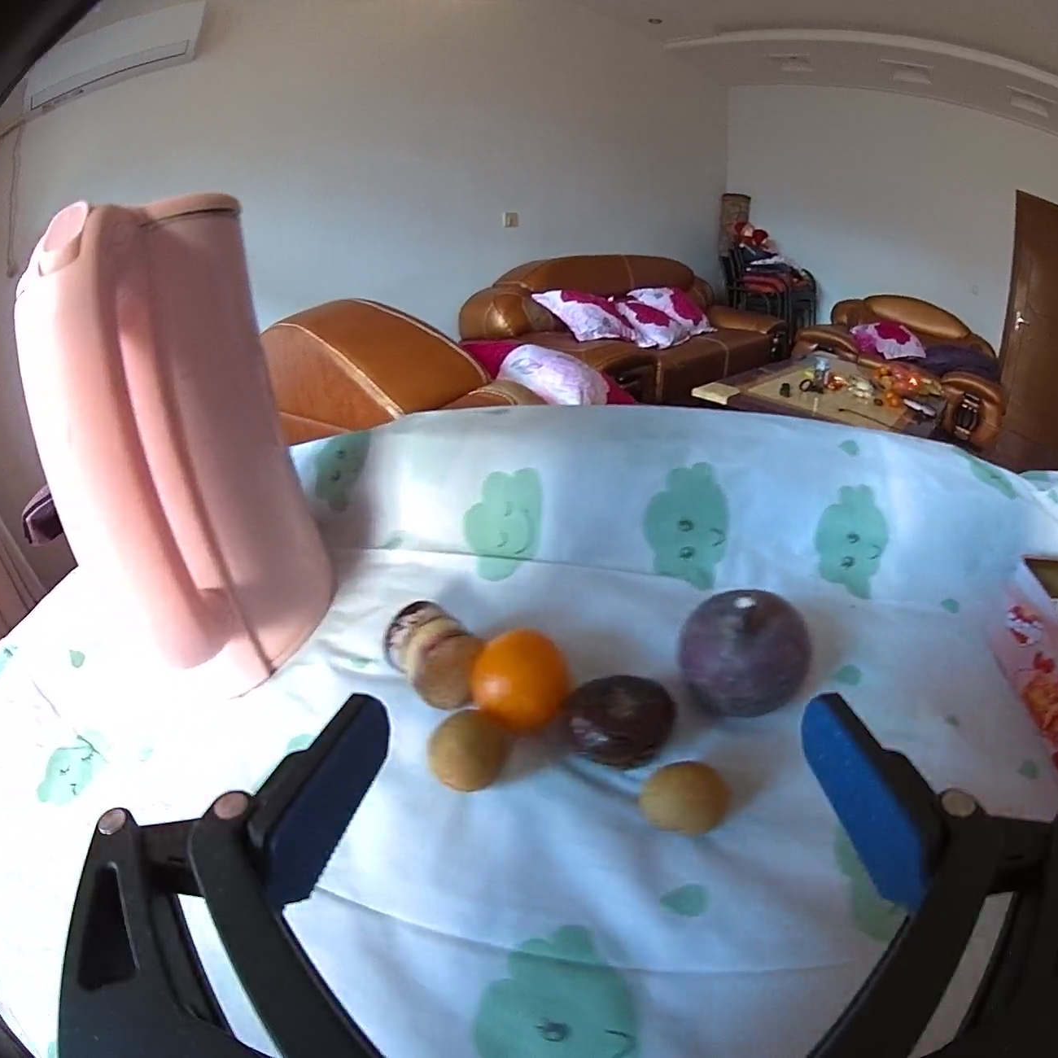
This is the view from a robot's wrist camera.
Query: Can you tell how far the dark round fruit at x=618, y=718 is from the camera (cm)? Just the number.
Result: 15.5
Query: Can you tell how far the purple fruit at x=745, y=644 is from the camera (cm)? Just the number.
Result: 15.9
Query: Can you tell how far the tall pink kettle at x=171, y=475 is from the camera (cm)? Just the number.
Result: 13.0
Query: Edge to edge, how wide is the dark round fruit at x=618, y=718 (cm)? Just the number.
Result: 3.6
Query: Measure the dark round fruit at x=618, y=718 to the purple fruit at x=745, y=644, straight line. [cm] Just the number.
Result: 4.8
